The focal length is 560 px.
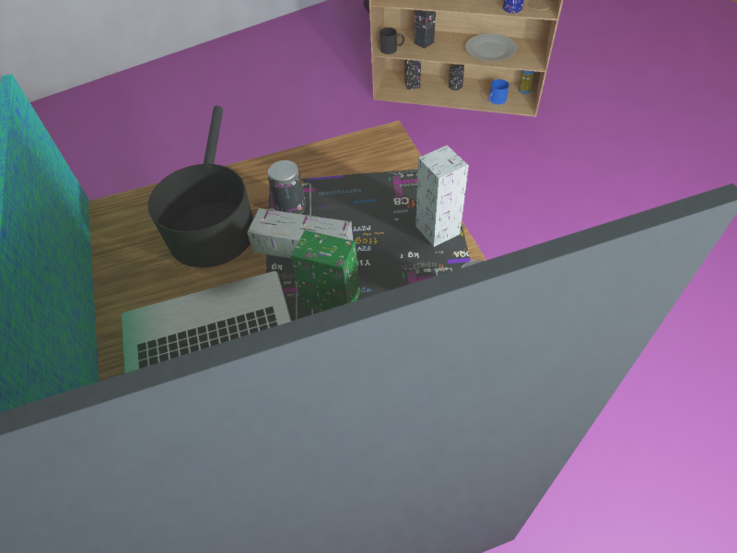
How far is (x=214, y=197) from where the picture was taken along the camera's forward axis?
1.296 m

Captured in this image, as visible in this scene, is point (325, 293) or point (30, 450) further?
point (325, 293)

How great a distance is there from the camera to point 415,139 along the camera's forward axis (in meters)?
2.723

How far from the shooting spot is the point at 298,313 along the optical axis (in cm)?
111.0

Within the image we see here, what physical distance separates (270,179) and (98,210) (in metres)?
0.442

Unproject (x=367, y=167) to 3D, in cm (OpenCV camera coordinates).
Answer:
(-0.3, -26.4, 136.3)

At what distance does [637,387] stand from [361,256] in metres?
1.228

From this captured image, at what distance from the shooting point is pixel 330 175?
1351 mm

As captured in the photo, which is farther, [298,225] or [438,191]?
[298,225]

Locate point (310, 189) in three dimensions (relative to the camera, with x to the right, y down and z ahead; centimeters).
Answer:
(-13.5, -20.4, 132.2)

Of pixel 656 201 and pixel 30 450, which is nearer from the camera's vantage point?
pixel 30 450

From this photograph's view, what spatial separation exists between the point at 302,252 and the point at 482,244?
1432 mm

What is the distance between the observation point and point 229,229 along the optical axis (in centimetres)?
114.2

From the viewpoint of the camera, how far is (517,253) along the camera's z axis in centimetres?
50.4

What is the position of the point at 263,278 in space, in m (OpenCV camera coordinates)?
(-0.214, 0.005, 1.152)

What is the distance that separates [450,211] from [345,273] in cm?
28.1

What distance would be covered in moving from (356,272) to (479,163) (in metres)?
1.703

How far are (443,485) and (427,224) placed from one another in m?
0.514

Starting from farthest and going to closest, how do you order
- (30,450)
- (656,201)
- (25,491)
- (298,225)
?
(656,201) → (298,225) → (25,491) → (30,450)

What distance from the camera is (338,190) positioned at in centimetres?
131.7

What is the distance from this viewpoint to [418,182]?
1.126 metres

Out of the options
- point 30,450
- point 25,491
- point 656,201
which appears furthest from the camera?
point 656,201

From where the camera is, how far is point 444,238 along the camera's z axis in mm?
1197
